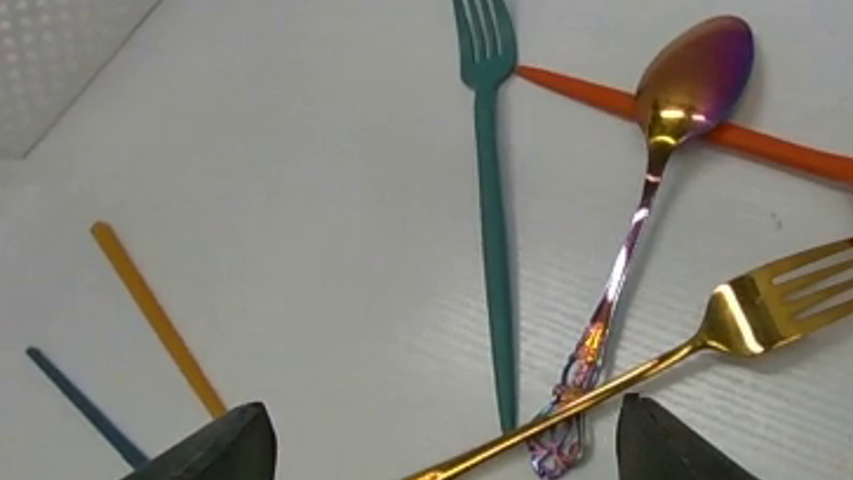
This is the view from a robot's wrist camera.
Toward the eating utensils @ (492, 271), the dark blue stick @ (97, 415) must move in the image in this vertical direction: up.
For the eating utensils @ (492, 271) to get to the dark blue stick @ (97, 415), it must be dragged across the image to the left.
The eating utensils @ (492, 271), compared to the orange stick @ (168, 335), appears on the right side in the image.
